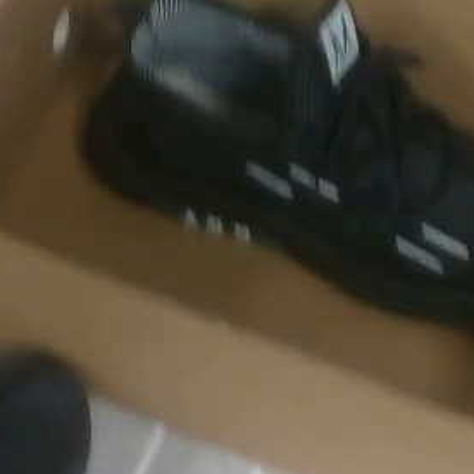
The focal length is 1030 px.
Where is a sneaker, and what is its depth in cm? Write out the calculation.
Pixel: (257, 128)
Opposite edges: (312, 268), (404, 54)
Size in pixels = √((404 − 312)² + (268 − 54)²) = 233 px
True size ≈ 11.3 cm
Distance from the camera = focal length × true size ÷ size in pixels = 1030 × 11.3 ÷ 233 = 50.0 cm
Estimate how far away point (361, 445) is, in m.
0.404
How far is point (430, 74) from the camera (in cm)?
51.7
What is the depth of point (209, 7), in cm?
49.4
